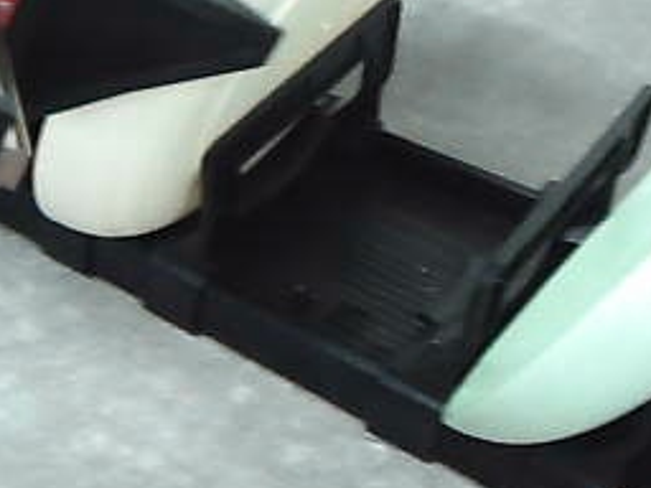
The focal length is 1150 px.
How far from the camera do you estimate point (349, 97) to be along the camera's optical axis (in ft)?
1.470

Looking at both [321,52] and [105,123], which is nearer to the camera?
[105,123]

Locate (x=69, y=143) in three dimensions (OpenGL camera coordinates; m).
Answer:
(-0.069, 0.028, -0.311)

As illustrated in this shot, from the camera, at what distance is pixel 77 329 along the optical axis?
392 mm

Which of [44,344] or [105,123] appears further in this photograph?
[44,344]

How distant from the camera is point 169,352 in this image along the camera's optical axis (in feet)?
1.267

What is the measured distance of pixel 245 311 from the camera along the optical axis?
1.230 ft

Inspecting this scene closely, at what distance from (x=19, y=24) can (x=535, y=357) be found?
14.3cm

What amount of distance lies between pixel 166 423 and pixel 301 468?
46 millimetres

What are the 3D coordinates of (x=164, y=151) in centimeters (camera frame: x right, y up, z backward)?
(-4.5, 2.6, -32.5)

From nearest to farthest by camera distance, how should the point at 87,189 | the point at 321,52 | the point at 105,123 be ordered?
the point at 105,123 < the point at 87,189 < the point at 321,52

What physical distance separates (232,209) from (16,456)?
106mm

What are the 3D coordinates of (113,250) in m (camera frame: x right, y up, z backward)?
(-0.073, -0.002, -0.396)

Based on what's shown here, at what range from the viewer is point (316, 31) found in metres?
0.357

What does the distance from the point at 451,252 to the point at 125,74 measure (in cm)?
16.3

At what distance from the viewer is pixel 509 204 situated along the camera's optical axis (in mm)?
428

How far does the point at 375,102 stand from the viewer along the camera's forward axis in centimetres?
43.8

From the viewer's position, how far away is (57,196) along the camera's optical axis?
33.1 centimetres

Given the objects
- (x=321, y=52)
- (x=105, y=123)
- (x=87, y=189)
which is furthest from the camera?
(x=321, y=52)

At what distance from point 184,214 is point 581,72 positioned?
21.5 cm

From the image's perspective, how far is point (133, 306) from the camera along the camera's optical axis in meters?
0.402

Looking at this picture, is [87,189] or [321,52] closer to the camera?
[87,189]

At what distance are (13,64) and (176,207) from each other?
0.085 meters
